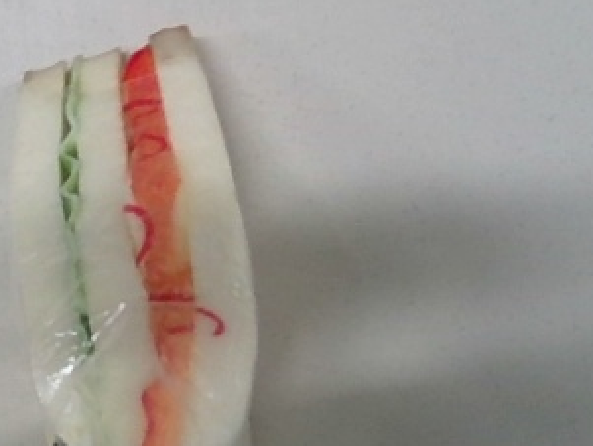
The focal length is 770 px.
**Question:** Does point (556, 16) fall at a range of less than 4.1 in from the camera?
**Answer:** No

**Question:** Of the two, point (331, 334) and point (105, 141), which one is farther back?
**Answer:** Point (331, 334)

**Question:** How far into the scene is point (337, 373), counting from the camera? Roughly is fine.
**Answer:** Approx. 9 in

